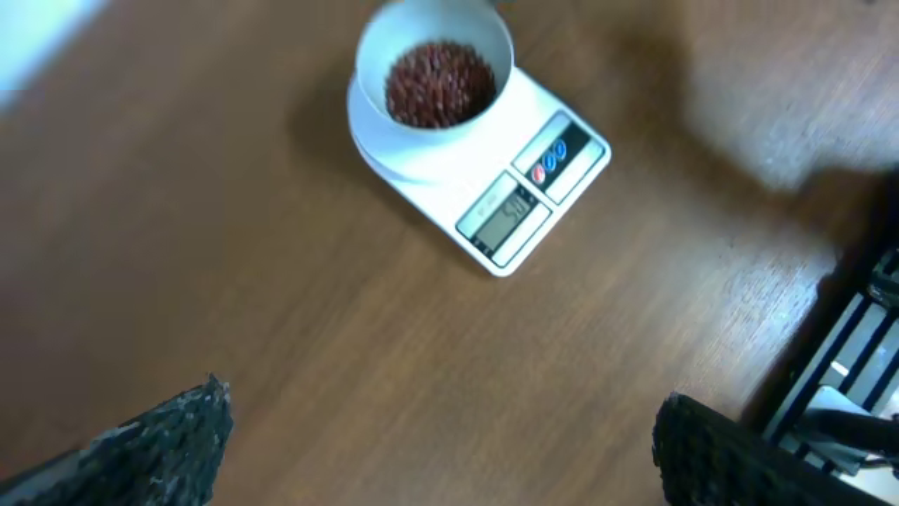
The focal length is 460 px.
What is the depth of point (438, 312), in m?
0.396
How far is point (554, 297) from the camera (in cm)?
39.3
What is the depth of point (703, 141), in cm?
41.1
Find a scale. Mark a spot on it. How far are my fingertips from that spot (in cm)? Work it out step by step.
Where the fingertips would meet: pixel (446, 415), depth ≈ 9.5 cm
Scale: pixel (483, 177), depth ≈ 39.1 cm
Forward = object depth - fingertip depth = 39.1 - 9.5 = 29.6 cm
Right of the fingertips ≈ 2.9 cm
Down from the fingertips ≈ -9.9 cm
Total distance = √(forward² + right² + down²) = √(29.6² + 2.9² + (-9.9)²) = 31.3 cm
